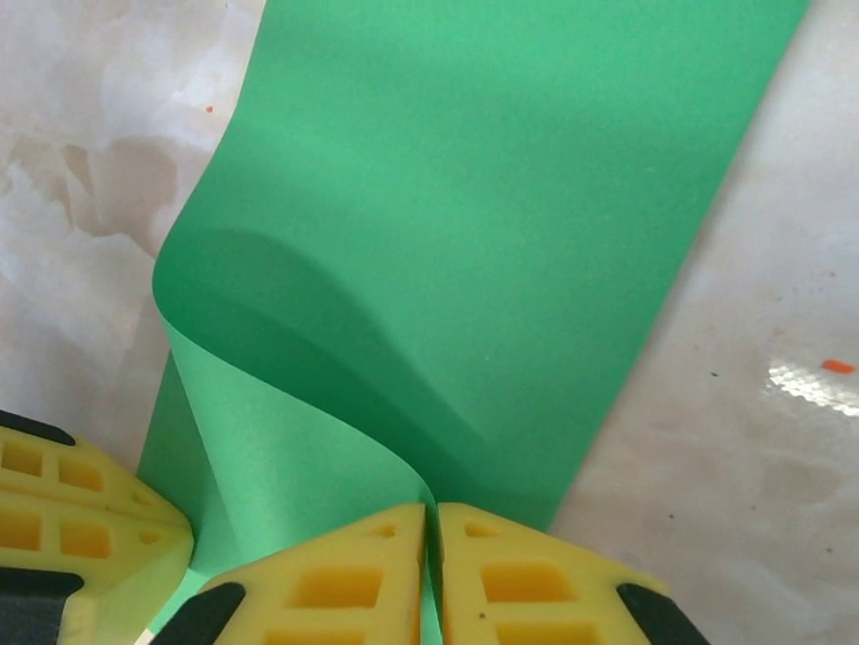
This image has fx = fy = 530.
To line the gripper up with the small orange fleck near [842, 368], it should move 6 cm right and 3 cm up.
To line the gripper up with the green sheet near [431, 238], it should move 0 cm left and 4 cm up.
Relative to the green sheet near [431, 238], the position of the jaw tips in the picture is lower.
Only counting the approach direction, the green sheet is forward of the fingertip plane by 3 cm.
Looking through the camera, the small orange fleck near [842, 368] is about 8 cm away.
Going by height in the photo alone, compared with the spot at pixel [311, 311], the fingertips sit lower.
